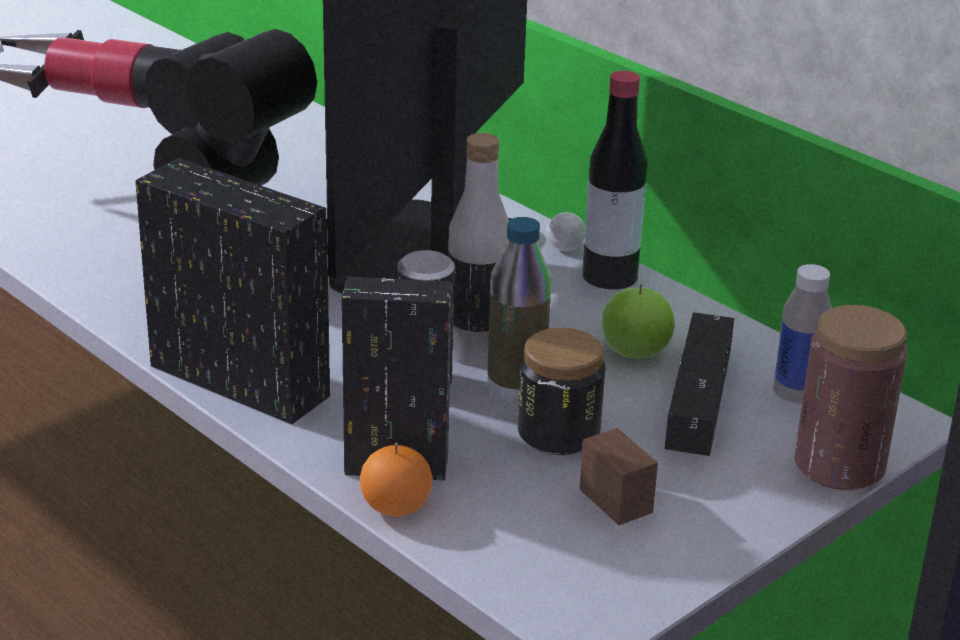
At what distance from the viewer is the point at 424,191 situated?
2033 millimetres

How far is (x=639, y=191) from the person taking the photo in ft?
5.90

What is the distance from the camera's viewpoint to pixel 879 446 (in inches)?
60.12

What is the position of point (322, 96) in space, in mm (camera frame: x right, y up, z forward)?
(-227, 322, 2507)

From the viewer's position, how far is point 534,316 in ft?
5.28

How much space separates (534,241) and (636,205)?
9.83 inches

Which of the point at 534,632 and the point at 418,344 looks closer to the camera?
the point at 534,632

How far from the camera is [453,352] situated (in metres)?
1.71

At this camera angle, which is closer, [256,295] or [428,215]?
[256,295]

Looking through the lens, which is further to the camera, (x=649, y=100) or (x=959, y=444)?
(x=649, y=100)

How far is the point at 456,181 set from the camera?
181.1 centimetres

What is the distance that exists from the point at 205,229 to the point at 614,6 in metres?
2.90

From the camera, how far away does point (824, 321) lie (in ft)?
4.95

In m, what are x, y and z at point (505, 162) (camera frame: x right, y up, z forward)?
(0.033, 0.205, 2.259)

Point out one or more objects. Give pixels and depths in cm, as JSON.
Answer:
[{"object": "jar", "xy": [851, 397], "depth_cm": 149.4}, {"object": "bottle", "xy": [616, 191], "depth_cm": 178.8}]

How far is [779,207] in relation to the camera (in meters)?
1.94

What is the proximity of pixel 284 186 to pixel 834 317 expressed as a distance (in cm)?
76.4

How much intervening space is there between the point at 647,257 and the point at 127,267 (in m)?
0.64
